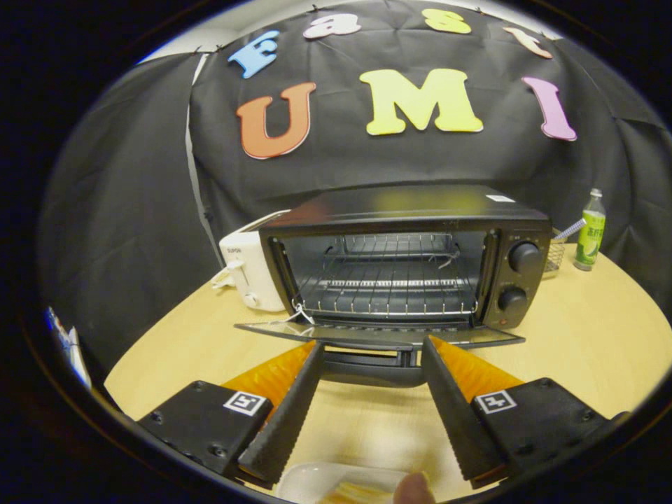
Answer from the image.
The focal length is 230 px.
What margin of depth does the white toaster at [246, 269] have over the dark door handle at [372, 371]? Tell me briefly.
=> 9.0 in.
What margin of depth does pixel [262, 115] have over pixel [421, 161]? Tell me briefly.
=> 3.7 in.
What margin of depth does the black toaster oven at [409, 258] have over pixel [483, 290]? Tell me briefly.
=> 8.0 in.
